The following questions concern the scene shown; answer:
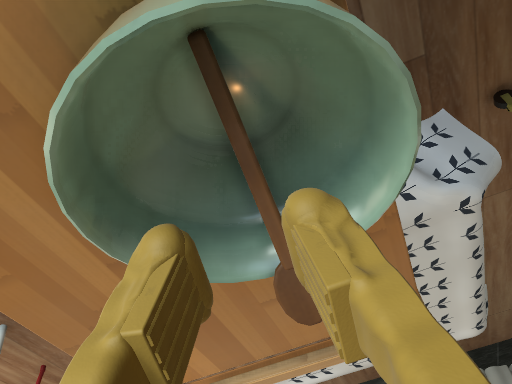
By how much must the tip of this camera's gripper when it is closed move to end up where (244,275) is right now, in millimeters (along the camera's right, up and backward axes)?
(-2, -22, -86)

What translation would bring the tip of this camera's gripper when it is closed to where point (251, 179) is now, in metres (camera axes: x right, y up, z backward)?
(0.001, 0.022, -0.068)

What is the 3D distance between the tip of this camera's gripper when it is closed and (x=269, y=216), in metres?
0.073

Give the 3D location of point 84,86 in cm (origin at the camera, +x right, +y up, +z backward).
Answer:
(-6.0, 3.7, -16.5)

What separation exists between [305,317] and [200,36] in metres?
0.131

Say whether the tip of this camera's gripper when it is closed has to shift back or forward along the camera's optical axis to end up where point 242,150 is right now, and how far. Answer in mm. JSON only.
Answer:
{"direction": "forward", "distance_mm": 65}

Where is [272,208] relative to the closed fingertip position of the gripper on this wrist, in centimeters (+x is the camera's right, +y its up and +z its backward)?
(1.0, 1.0, -7.1)

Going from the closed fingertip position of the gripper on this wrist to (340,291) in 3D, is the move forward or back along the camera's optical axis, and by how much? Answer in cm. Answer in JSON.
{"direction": "back", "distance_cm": 4.0}

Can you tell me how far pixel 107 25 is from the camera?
19.1cm

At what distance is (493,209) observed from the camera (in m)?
1.719

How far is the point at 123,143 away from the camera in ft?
0.675

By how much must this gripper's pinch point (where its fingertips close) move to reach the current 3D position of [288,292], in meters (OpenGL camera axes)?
(0.018, -0.029, -0.081)

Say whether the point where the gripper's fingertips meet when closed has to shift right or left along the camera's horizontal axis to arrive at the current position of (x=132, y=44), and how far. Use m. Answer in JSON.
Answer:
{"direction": "left", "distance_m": 0.042}

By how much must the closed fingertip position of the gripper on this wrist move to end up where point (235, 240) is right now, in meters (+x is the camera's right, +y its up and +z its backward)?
(-0.007, -0.007, -0.097)

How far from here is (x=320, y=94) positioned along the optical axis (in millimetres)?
212

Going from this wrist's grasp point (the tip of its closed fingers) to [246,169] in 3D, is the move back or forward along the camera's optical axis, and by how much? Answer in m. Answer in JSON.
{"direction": "forward", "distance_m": 0.067}

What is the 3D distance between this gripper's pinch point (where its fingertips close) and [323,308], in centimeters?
3.4

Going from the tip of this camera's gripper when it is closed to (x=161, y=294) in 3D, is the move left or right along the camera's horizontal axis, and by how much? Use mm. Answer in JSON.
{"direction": "left", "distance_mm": 19}
